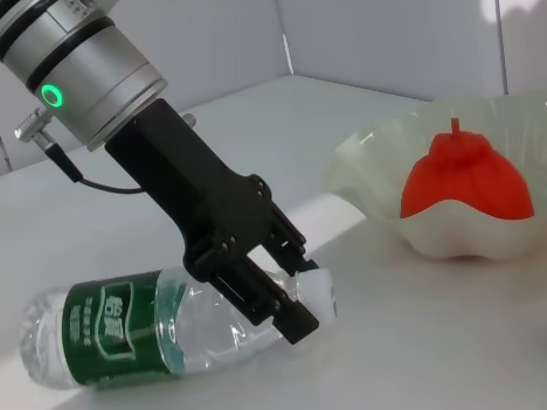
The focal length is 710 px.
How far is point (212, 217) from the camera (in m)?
0.340
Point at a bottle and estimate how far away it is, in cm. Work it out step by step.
Pixel: (153, 326)
Edge pixels: (139, 276), (156, 379)
Size in pixels = √((156 - 139)² + (379 - 276)²) = 104 px
True size ≈ 5.6 cm
Distance from the camera = focal length × true size / size in pixels = 710 × 5.6 / 104 = 38.2 cm
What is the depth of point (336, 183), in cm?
51.4
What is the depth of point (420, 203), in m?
0.463
